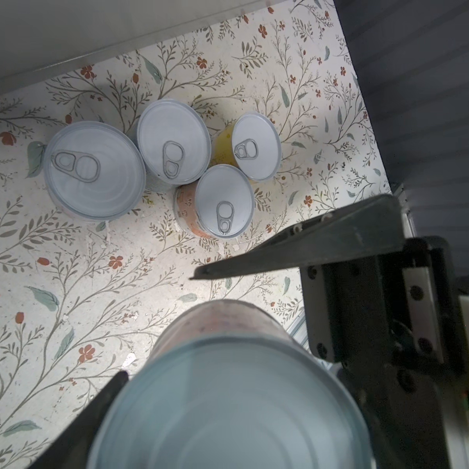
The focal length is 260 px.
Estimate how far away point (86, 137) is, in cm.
21.1
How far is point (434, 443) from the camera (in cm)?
9.6
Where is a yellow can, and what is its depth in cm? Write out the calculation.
Position in the image: (247, 147)
Endpoints: (218, 134), (281, 155)
Apparent size = √((281 - 218)² + (155 - 134)²) = 66 px
True size ≈ 8.2 cm
Distance from the camera = focal length · true size / apparent size = 260 · 8.2 / 66 = 32.3 cm
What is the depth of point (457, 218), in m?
0.59
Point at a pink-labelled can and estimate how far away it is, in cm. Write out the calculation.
Position in the image: (213, 204)
Endpoints: (199, 179), (234, 237)
Apparent size = √((234 - 199)² + (237 - 179)²) = 68 px
True size ≈ 7.0 cm
Distance from the camera = focal length · true size / apparent size = 260 · 7.0 / 68 = 26.8 cm
